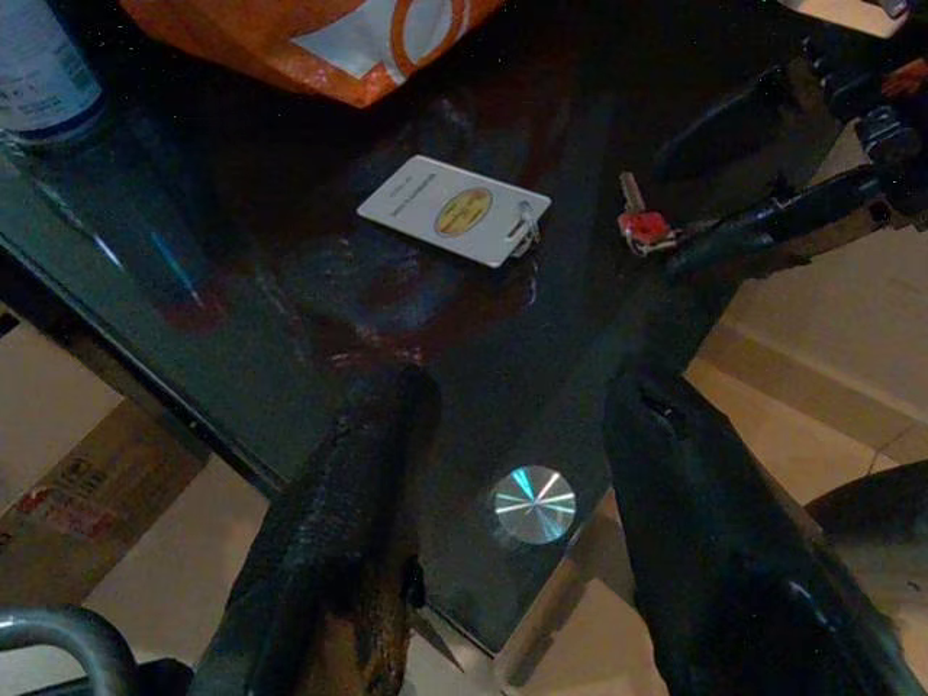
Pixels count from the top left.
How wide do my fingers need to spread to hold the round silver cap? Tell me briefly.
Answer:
That'd be about 3.1cm.
